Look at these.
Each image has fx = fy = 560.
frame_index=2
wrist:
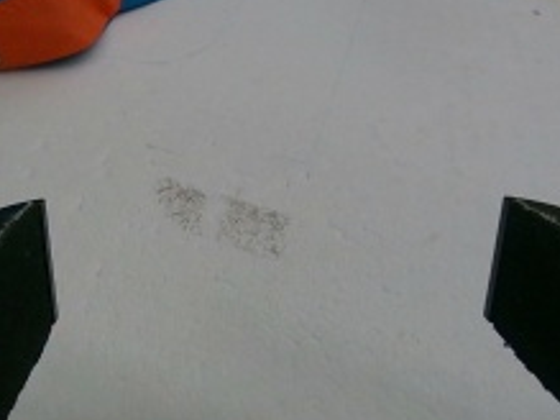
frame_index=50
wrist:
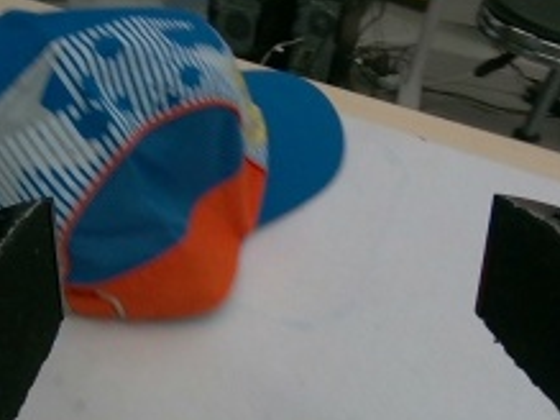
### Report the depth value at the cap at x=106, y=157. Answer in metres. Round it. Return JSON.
{"answer_m": 0.20}

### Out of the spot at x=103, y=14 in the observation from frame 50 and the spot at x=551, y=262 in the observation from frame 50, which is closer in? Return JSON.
{"answer": "spot at x=551, y=262 in the observation from frame 50"}

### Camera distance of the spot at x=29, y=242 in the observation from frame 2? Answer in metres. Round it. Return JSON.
{"answer_m": 0.09}

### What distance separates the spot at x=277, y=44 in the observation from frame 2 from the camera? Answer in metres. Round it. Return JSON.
{"answer_m": 0.30}

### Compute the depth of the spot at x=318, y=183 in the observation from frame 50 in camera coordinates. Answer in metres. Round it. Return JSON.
{"answer_m": 0.33}

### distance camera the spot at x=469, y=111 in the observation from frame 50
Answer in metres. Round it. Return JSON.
{"answer_m": 1.98}

